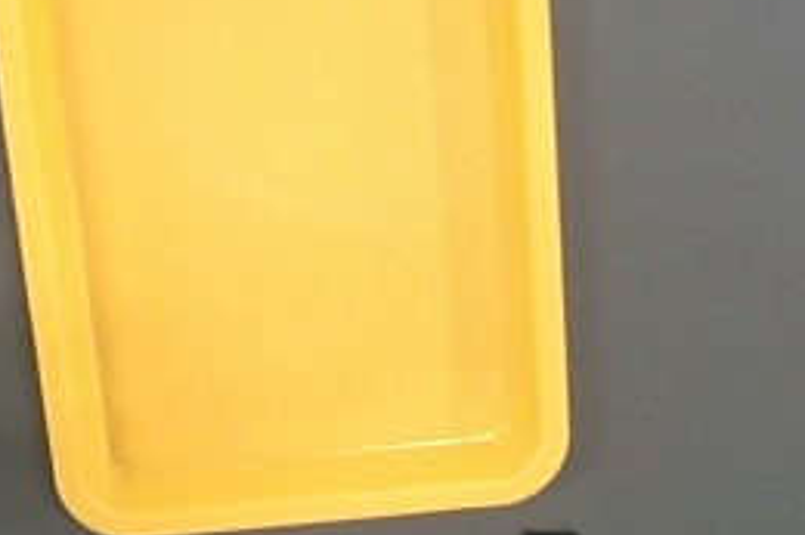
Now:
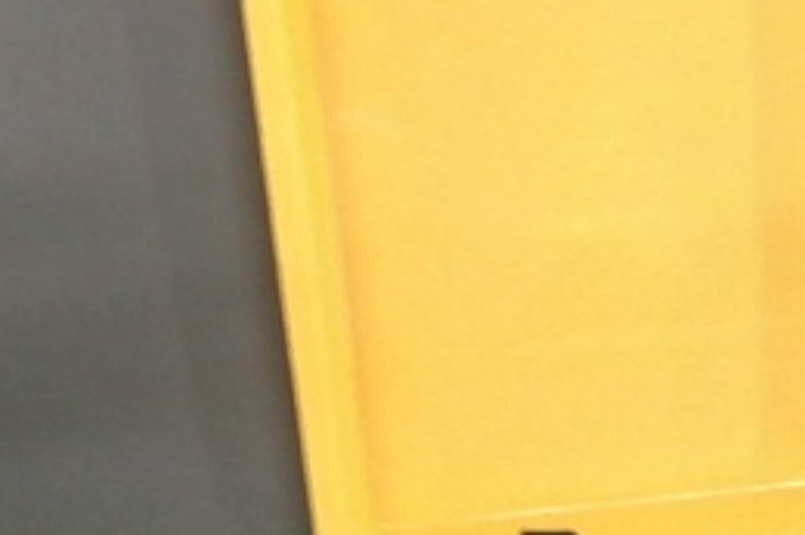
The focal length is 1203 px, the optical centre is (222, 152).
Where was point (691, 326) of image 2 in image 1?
[385, 292]
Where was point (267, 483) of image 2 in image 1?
[18, 429]
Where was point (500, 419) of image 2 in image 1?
[221, 373]
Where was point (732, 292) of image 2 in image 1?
[418, 263]
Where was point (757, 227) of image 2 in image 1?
[437, 205]
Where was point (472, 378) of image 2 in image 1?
[195, 335]
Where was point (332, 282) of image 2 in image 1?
[68, 243]
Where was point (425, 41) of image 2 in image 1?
[148, 34]
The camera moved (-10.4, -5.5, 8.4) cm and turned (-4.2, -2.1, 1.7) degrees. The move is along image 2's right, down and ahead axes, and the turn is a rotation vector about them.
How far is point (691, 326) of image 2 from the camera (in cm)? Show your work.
Same point in image 1: (385, 292)
Lens distortion: small
Corrected for the turn = (385, 292) rotated by (4.2, 2.1, -1.7) degrees = (432, 198)
Disparity in x = 432 - 691 = -259 px
Pixels from centre = 432 - 222 = 210 px
Depth = (focal length * move right - pixels from centre * move ahead) / disparity = (1203 * (-10.4) - 210 * 8.4) / (-259) = (-12511.2 - 1764) / (-259) = -14275.2 / (-259) = 55.1 cm
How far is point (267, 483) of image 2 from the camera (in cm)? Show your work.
Same point in image 1: (18, 429)
Lens distortion: small
Corrected for the turn = (18, 429) rotated by (4.2, 2.1, -1.7) degrees = (72, 341)
Disparity in x = 72 - 267 = -195 px
Pixels from centre = 72 - 222 = -150 px
Depth = (focal length * move right - pixels from centre * move ahead) / disparity = (1203 * (-10.4) - (-150) * 8.4) / (-195) = (-12511.2 - (-1260)) / (-195) = -11251.2 / (-195) = 57.7 cm
